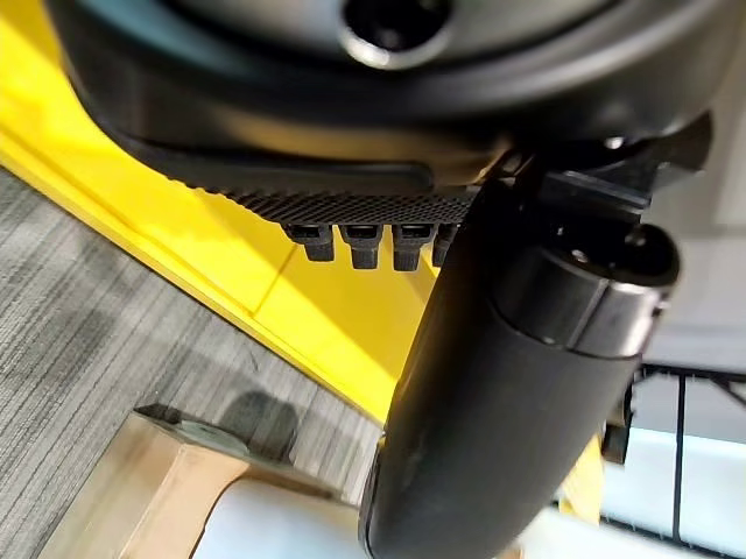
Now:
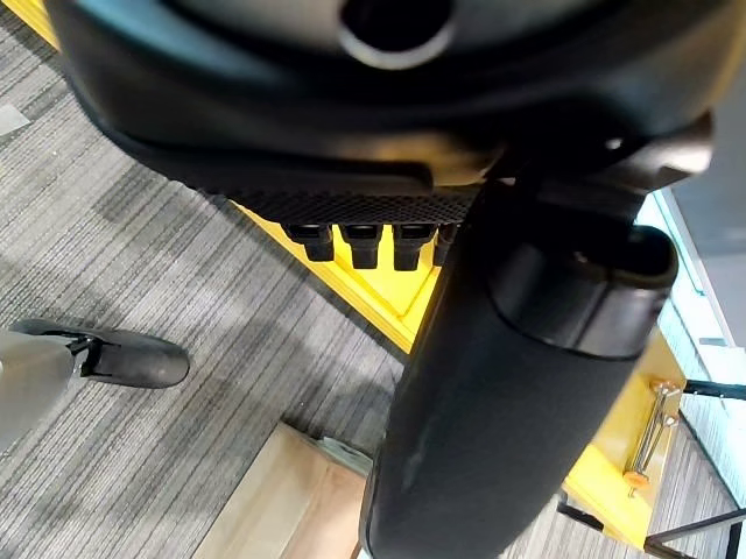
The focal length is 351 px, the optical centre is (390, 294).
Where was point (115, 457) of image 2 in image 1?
out of view
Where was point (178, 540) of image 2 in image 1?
[28, 535]
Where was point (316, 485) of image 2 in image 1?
[173, 466]
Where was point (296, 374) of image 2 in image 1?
[149, 364]
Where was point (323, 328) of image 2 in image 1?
[178, 318]
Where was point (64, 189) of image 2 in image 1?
out of view
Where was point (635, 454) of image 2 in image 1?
hidden
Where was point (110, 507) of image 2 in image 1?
out of view
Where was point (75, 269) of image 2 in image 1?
out of view
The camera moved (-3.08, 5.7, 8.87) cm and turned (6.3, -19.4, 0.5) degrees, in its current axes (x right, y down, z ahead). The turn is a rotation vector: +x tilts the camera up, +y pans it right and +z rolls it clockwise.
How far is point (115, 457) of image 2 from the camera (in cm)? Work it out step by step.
In image 1: out of view, so can't triangulate
Depth ≈ 46.2 cm
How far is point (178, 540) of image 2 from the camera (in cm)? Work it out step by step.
In image 1: (28, 535)
Lens distortion: too large to triangulate
Depth ≈ 49.2 cm
